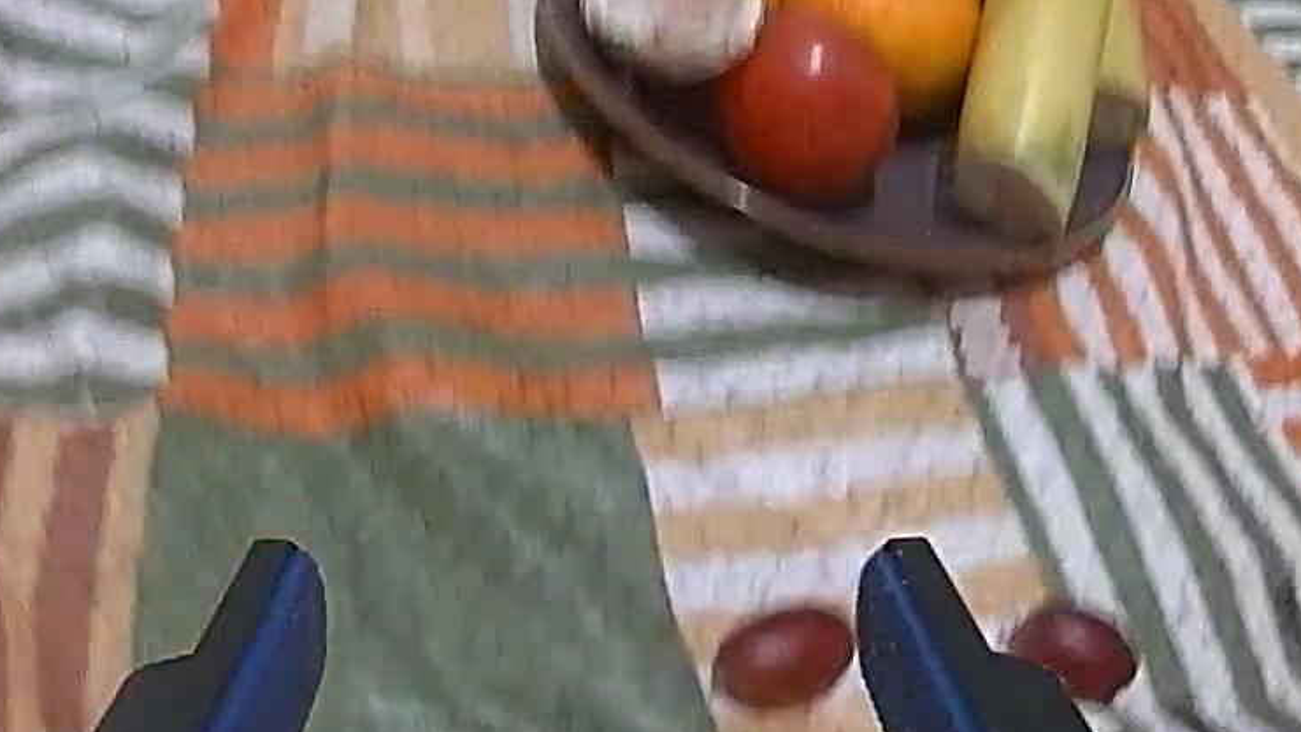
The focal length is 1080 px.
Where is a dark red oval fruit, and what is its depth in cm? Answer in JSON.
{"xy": [1066, 639], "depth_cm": 20.2}
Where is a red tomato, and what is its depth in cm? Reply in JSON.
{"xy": [803, 107], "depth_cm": 25.8}
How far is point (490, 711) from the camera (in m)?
0.19
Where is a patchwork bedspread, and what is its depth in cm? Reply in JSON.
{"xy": [120, 195], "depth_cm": 25.0}
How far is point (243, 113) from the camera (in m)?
0.28
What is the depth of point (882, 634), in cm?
10.3
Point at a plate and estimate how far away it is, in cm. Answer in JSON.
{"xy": [910, 227], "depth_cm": 28.6}
